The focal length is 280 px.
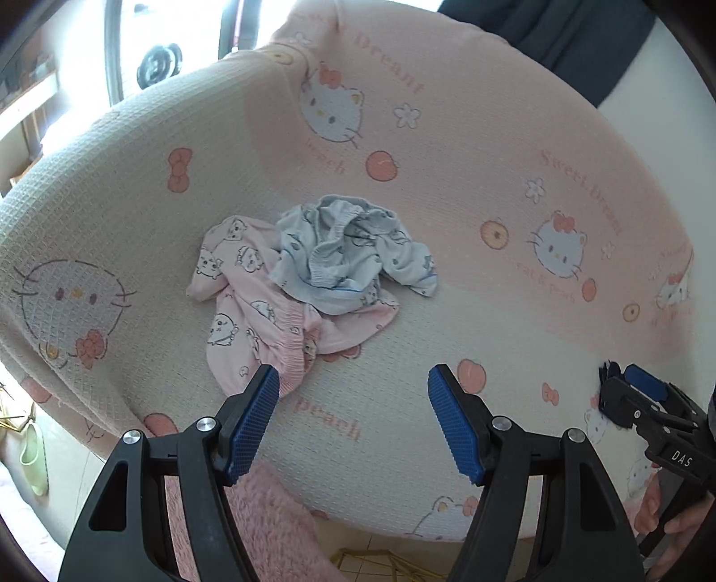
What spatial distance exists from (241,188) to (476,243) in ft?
1.440

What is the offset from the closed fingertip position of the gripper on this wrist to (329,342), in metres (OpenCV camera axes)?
(-0.029, 0.018, 0.186)

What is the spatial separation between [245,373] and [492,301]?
1.369 feet

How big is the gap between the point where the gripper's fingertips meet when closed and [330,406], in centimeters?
19.1

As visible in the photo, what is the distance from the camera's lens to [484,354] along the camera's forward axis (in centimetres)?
39.0

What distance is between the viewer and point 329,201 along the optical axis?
386 millimetres

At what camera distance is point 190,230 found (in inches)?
11.24

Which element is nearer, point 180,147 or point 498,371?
point 180,147

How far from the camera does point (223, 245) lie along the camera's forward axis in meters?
0.313

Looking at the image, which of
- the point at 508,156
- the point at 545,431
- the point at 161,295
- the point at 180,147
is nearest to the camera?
the point at 180,147

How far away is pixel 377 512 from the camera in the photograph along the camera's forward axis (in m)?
0.239

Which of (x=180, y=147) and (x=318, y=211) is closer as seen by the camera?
(x=180, y=147)

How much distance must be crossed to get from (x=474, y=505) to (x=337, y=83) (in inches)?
29.62

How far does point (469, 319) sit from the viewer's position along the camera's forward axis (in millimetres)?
418

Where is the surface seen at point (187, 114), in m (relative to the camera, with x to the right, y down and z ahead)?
(-0.186, -0.203, 0.211)

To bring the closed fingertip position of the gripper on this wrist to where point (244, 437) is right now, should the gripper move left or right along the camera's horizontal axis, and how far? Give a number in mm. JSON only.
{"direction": "left", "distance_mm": 34}

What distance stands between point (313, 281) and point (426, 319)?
0.181 m

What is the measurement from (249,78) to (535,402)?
2.175 feet

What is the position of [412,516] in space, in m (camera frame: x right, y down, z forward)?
(0.069, 0.259, 0.242)

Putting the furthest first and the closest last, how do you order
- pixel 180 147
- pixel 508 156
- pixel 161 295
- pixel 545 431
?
pixel 508 156 > pixel 545 431 > pixel 161 295 > pixel 180 147

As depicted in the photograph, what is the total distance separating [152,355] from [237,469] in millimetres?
274

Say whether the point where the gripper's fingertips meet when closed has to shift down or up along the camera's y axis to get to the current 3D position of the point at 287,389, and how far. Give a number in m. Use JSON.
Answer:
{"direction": "down", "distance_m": 0.059}

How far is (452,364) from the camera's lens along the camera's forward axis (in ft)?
1.204

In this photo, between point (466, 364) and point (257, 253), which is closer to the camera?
point (257, 253)

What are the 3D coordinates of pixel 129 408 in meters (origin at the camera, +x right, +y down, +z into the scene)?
(-0.257, 0.127, 0.216)

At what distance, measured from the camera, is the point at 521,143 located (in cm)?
42.0

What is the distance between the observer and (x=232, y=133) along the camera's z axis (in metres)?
0.289
